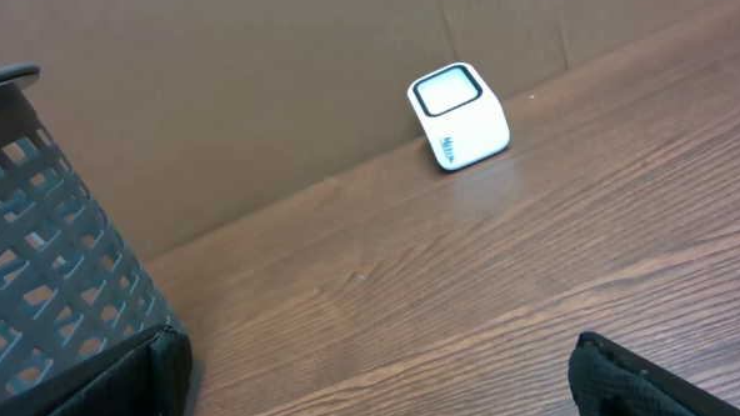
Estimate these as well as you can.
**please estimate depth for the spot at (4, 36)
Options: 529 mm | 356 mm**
529 mm

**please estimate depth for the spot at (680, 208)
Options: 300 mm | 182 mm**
300 mm

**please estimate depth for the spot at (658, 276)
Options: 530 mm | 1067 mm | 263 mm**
263 mm

